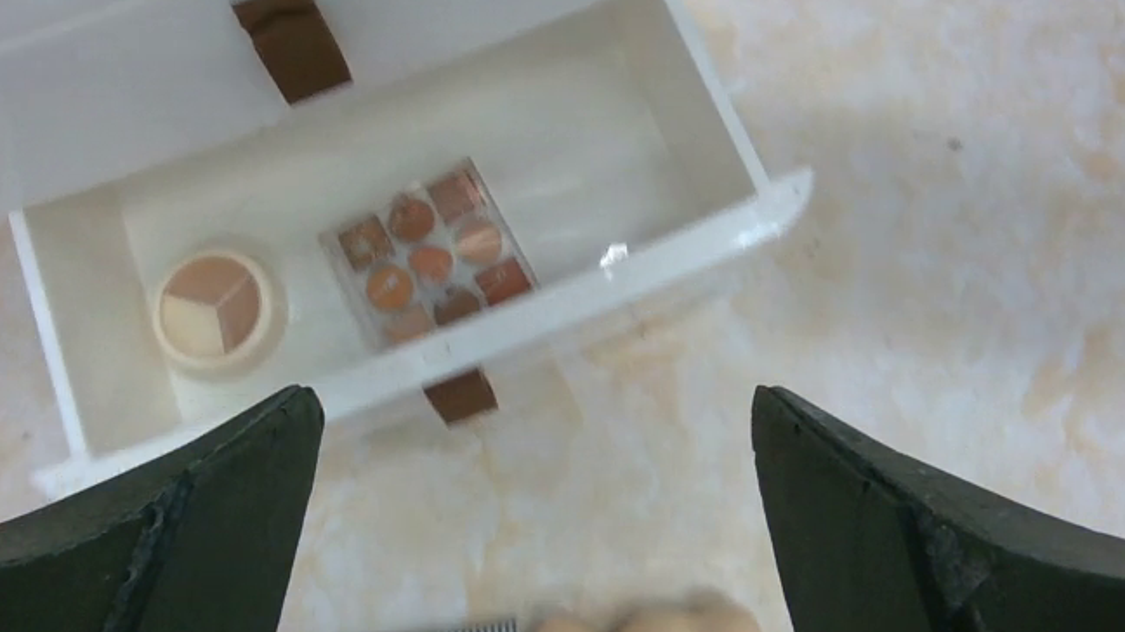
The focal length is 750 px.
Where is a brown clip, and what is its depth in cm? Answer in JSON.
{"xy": [283, 23], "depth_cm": 19.7}
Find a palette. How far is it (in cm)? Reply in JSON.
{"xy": [426, 257], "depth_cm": 30.5}
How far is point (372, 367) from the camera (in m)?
0.240
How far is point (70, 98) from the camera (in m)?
0.206
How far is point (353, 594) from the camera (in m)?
0.298
